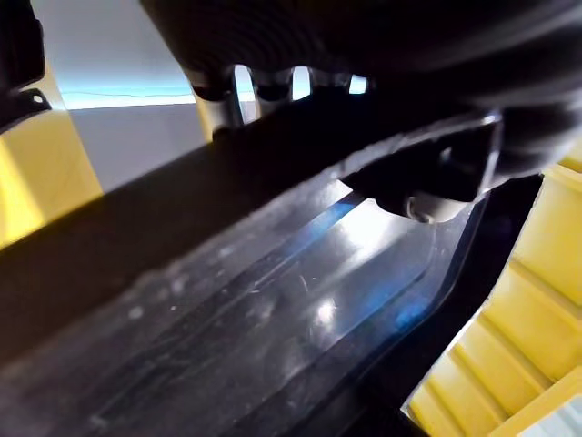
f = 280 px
The distance from the camera to the point at 462,105 is 5.6 cm.
Of the point at 291,54 and the point at 266,350, the camera is farther from the point at 266,350.
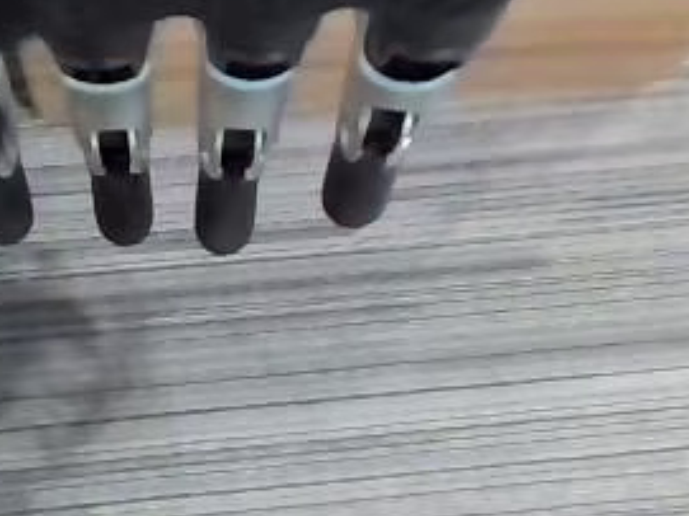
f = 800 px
The distance from the camera to the point at 232,189 is 20.9 cm.
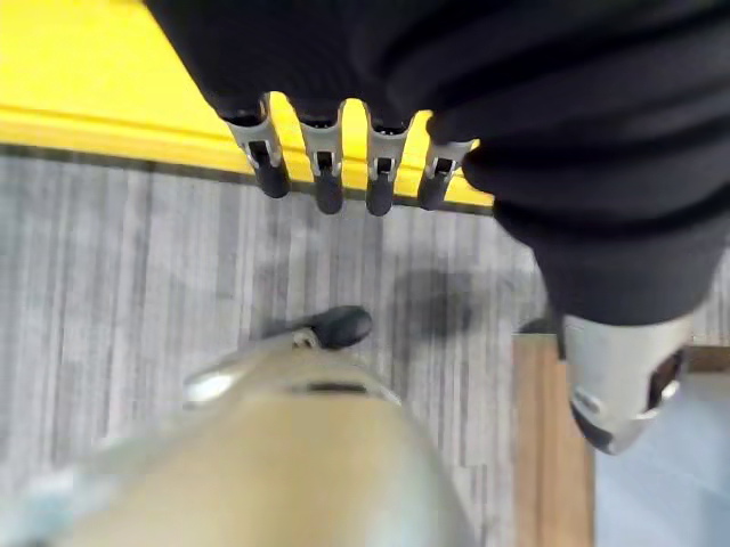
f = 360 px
The distance from the camera to the point at 50,212 is 56.7 cm.
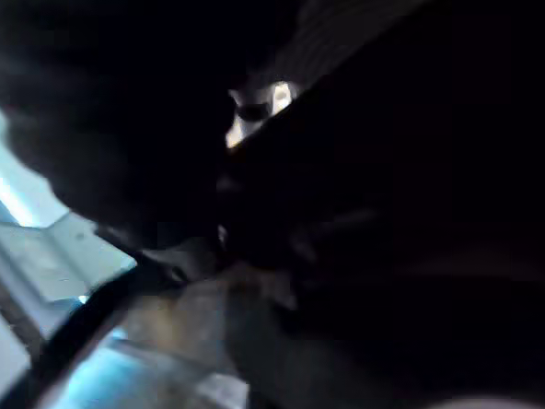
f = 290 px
The distance from the camera to the point at 363,400 is 9.7 cm.
